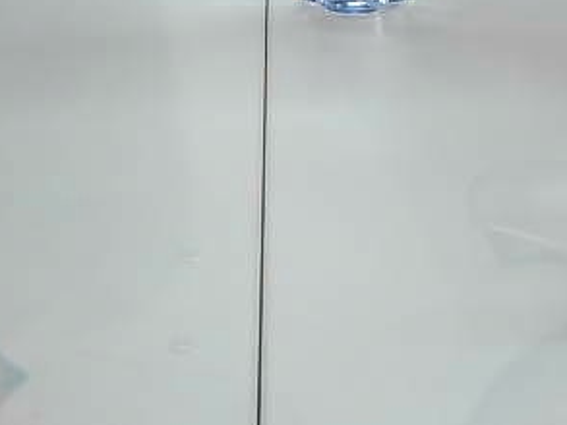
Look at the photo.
Prompt: closer one? point column 550, row 130 / point column 455, row 39
Response: point column 550, row 130

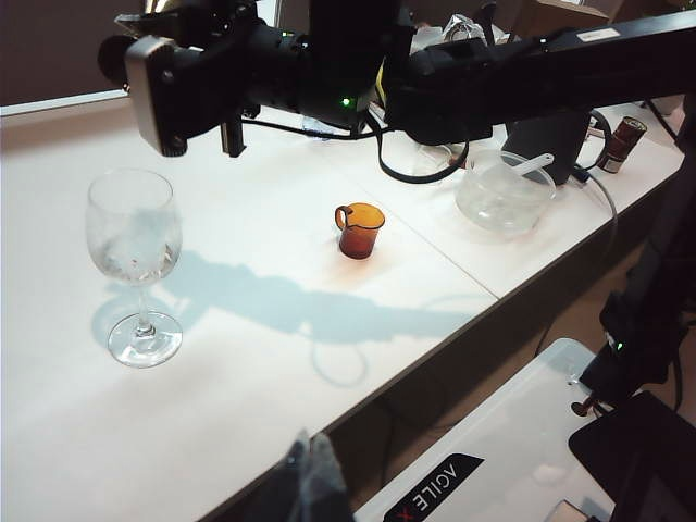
Prompt: closer one? point column 119, row 352 / point column 487, row 158
Response: point column 119, row 352

